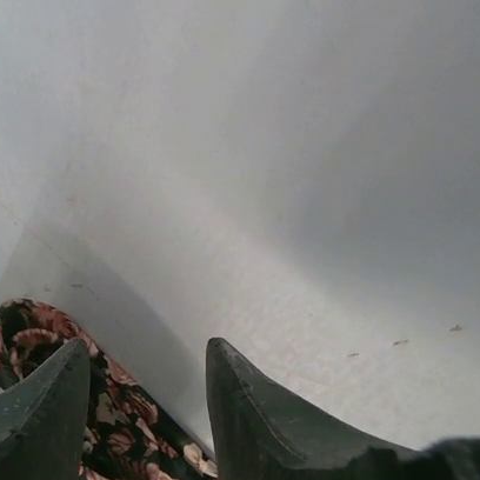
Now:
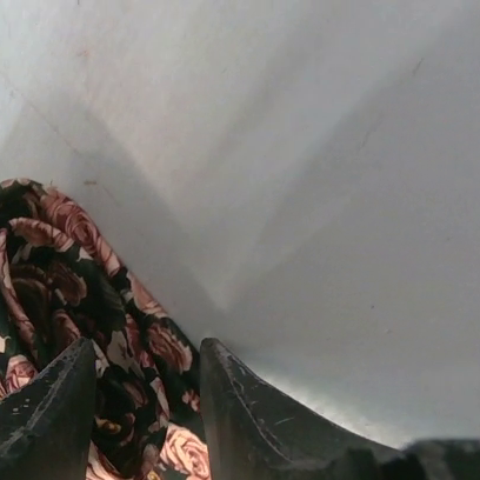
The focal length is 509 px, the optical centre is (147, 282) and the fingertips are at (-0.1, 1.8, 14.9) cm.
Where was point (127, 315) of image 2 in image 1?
[108, 380]
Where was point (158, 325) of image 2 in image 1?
[130, 391]
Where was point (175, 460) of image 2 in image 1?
out of view
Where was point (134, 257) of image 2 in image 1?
[110, 341]
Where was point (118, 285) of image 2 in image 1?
[99, 364]
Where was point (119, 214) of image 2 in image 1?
[99, 308]
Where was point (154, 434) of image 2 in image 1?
[136, 470]
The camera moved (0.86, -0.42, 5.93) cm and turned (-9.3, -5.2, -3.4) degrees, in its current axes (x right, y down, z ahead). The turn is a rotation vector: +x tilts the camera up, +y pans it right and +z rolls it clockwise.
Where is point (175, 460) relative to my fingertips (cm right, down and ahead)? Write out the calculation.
Match in image 1: out of view, so can't triangulate
Depth ≈ 17.2 cm
Right of the camera = (x - centre x) · depth / focal length = (175 - 147) · 17.2 / 509 = 0.9 cm
Down from the camera = (y - centre y) · depth / focal length = (460 - 282) · 17.2 / 509 = 6.0 cm
From the fingertips = (right, down, depth) - fingertips = (0.9, 6.0, 17.2) - (-0.1, 1.8, 14.9) = (1.0, 4.2, 2.3) cm
Between the fingers? no
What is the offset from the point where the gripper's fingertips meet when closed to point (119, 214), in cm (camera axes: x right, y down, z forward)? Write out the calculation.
Match in image 1: (99, 308)
Lens distortion: small
Without the rotation = (99, 308) rotated by (9.3, 5.2, 3.4) degrees = (146, 224)
Shift in x = 146 - 119 = 27 px
Pixels from centre = 146 - 147 = -1 px
Depth = (focal length · move right - pixels from centre · move ahead) / shift = (509 · 0.86 - (-1) · 5.93) / 27 = (437.74 - (-5.93)) / 27 = 443.67 / 27 = 16.4 cm
Right of the camera = (x - centre x) · depth / focal length = (119 - 147) · 16.4 / 509 = -0.9 cm
Down from the camera = (y - centre y) · depth / focal length = (214 - 282) · 16.4 / 509 = -2.2 cm
From the fingertips = (right, down, depth) - fingertips = (-0.9, -2.2, 16.4) - (-0.1, 1.8, 14.9) = (-0.8, -4.0, 1.5) cm
Between the fingers? no
